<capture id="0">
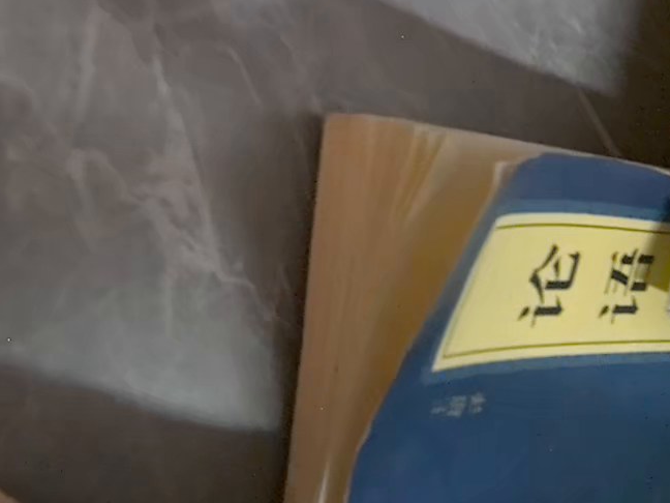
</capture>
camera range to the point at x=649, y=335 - 16.9 cm
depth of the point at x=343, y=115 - 14.2 cm
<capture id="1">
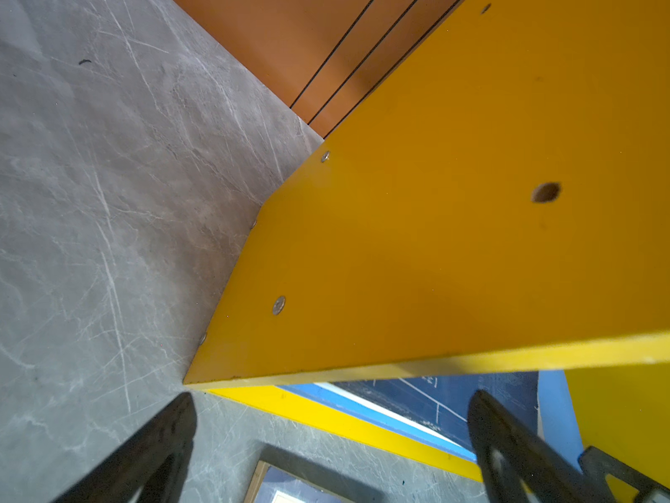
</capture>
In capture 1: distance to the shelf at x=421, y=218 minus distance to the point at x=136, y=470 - 3.9 cm
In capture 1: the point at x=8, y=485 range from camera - 16.6 cm
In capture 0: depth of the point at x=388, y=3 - 15.3 cm
